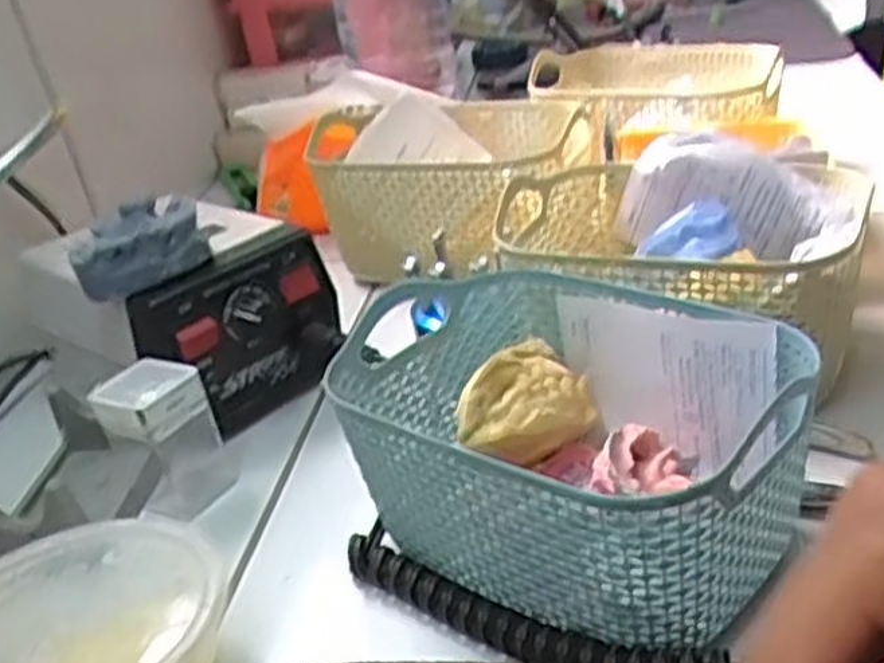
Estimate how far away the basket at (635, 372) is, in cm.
37.1
